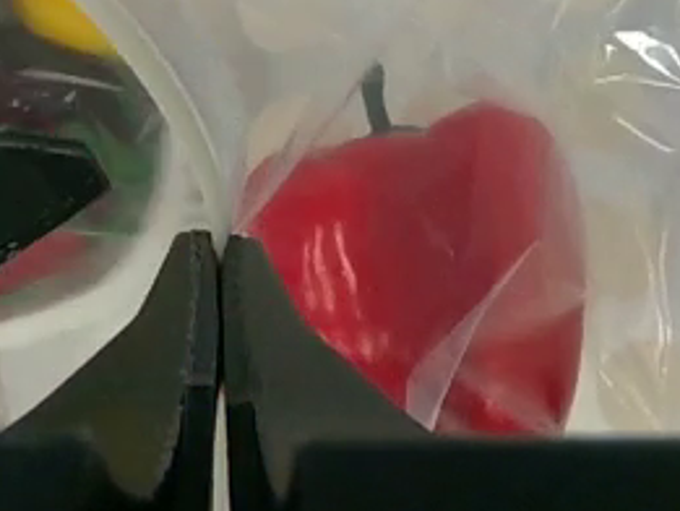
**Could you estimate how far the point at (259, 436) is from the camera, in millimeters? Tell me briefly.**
Along the camera's viewing axis, the point at (259, 436) is 80 millimeters out.

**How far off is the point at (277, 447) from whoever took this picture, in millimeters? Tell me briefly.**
The camera is separated from the point at (277, 447) by 77 millimeters.

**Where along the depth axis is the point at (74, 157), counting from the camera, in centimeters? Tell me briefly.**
Along the camera's viewing axis, the point at (74, 157) is 23.7 centimeters out.

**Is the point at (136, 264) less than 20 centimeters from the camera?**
Nope.

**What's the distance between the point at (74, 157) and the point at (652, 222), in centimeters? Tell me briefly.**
As the crow flies, the point at (74, 157) to the point at (652, 222) is 19.8 centimeters.

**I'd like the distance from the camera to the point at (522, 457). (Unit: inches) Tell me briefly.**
The point at (522, 457) sits 1.4 inches from the camera.

